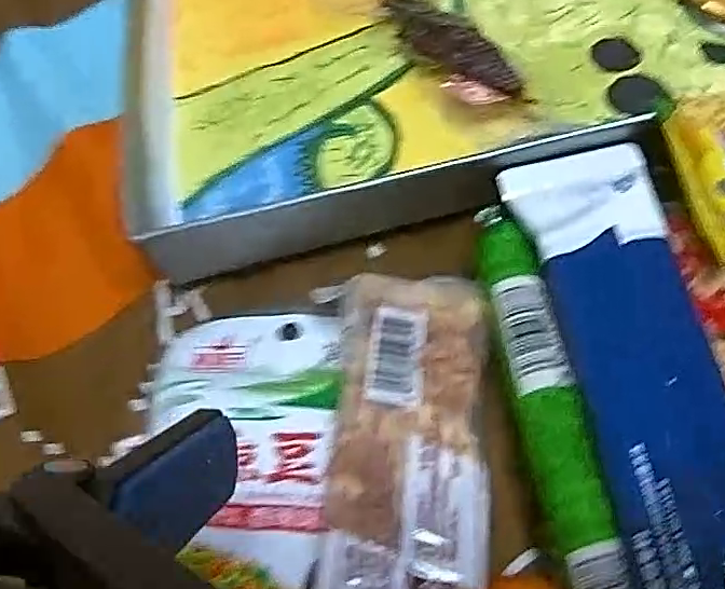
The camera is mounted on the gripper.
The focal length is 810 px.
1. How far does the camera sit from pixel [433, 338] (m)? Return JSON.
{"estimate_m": 0.227}
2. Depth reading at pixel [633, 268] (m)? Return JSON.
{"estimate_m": 0.220}
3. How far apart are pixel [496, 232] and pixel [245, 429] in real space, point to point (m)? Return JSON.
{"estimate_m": 0.099}
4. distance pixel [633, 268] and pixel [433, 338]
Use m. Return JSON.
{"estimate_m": 0.061}
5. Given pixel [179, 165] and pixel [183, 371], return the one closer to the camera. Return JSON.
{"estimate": "pixel [183, 371]"}
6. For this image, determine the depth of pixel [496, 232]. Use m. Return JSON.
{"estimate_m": 0.245}
